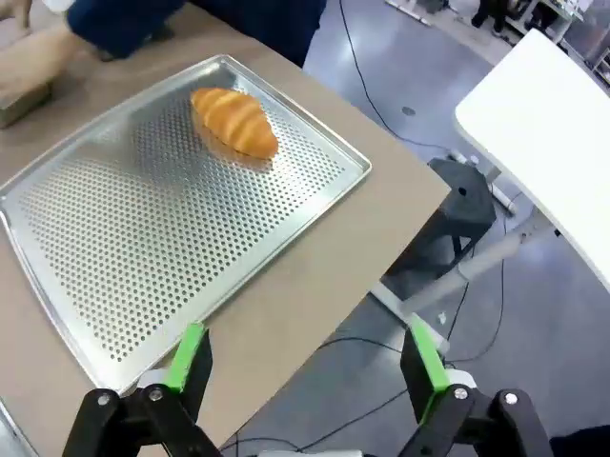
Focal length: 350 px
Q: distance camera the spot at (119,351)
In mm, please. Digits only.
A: 286
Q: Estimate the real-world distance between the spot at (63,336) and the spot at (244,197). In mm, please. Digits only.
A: 249
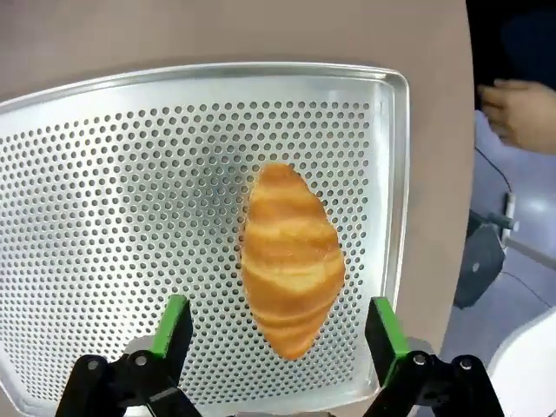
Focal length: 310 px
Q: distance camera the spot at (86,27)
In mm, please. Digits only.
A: 159
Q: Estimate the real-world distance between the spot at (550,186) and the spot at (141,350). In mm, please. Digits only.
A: 2253
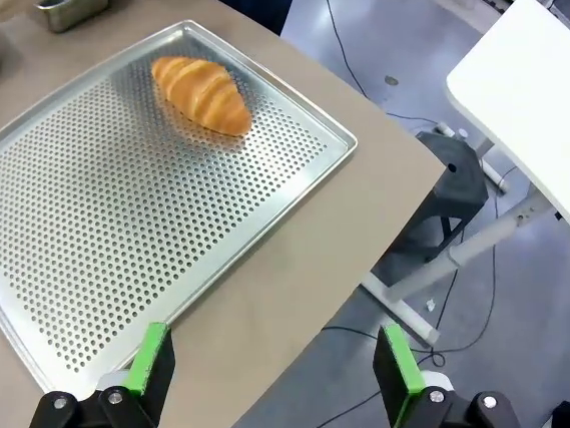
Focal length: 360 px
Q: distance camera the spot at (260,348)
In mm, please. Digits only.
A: 295
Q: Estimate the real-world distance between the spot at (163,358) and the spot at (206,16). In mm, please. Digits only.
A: 514
